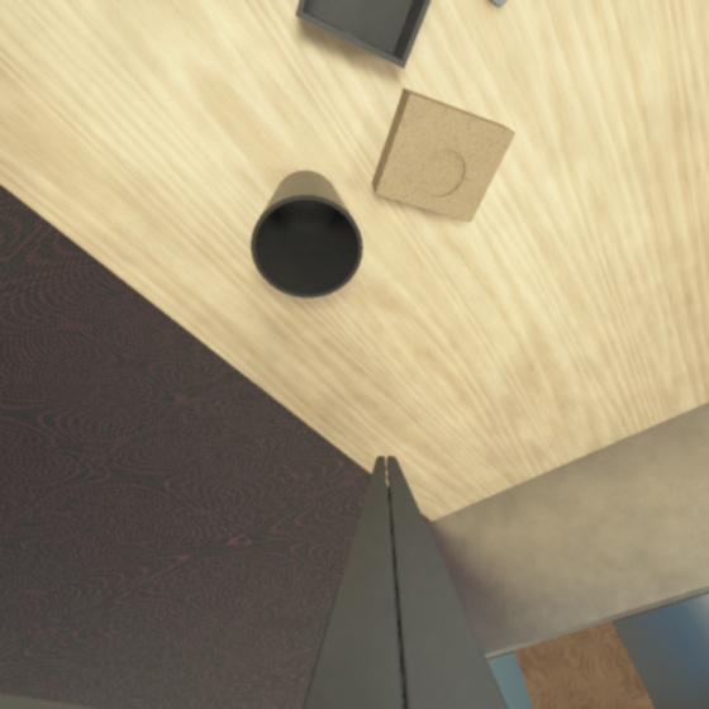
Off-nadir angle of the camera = 40 degrees
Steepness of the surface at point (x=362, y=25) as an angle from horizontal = 0 degrees
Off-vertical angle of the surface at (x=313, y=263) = 8 degrees
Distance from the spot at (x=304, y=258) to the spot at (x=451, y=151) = 0.138 m
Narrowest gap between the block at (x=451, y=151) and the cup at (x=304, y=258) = 0.026 m
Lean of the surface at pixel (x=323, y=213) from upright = 90 degrees
